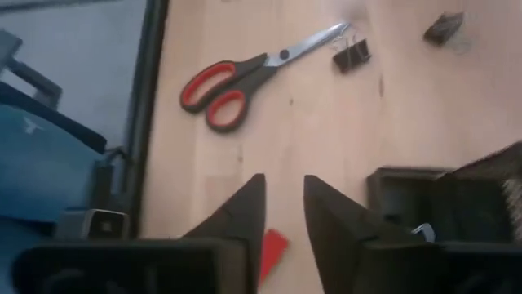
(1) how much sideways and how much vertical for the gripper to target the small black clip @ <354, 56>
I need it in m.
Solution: right: 0.081 metres, then up: 0.048 metres
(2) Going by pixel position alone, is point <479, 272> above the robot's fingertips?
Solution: nope
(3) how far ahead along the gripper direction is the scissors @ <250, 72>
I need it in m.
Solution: 0.173 metres
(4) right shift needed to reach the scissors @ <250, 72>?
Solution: nope
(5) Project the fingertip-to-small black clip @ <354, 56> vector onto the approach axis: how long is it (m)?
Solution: 0.179 metres
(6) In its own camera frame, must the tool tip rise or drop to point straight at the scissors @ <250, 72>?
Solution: up
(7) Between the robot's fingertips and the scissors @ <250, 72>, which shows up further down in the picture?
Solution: the robot's fingertips
